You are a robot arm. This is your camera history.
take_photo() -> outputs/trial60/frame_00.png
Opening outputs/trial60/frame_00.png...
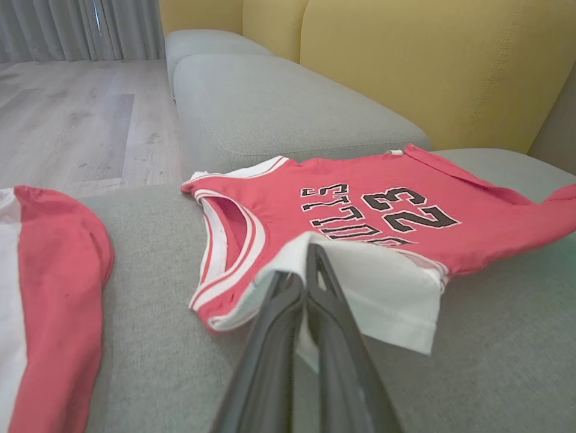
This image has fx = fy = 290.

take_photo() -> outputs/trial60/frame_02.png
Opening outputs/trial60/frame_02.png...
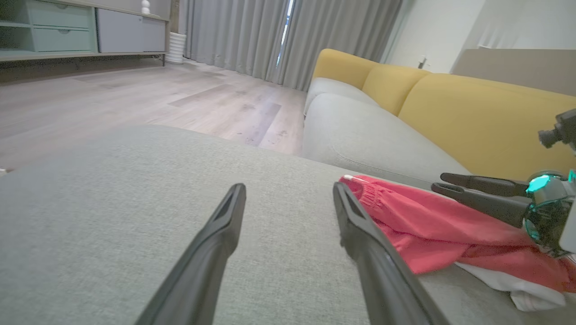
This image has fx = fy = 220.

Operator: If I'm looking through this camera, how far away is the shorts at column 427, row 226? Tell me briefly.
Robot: Roughly 23.4cm.
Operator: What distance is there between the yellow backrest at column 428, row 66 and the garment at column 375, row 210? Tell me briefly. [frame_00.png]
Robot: I get 65.3cm.
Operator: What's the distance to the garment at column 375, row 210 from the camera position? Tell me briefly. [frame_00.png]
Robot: Roughly 33.4cm.
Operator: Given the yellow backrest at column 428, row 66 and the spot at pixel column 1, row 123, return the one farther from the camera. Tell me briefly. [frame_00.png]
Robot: The spot at pixel column 1, row 123 is the more distant one.
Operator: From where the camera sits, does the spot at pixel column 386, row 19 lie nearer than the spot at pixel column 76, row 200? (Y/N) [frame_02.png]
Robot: N
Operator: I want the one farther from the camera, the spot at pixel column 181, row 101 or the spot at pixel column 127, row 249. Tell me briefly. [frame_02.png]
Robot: The spot at pixel column 181, row 101 lies farther out.
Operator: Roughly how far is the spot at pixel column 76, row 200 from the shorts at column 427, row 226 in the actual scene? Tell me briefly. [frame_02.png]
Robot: Approximately 36.4cm.
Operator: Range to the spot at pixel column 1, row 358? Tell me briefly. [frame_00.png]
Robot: I'd say 16.8cm.
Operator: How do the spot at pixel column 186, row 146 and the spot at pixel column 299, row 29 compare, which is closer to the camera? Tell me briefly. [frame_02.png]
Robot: The spot at pixel column 186, row 146 is nearer.
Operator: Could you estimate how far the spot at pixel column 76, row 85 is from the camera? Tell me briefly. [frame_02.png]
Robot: Somewhere near 140.7cm.
